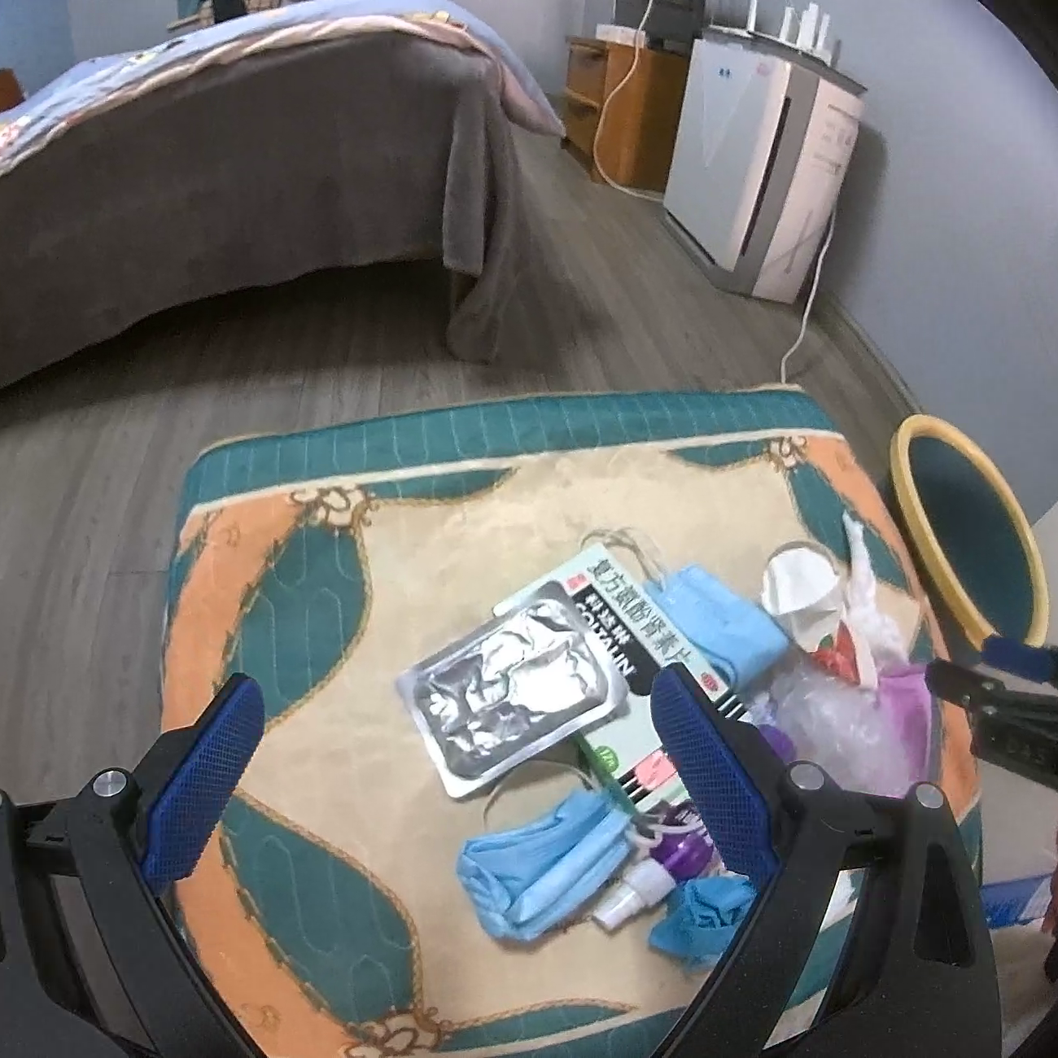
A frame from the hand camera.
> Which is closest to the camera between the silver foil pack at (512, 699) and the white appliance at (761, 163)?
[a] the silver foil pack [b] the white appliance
[a]
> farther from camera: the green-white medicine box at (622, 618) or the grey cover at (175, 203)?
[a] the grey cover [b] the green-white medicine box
[a]
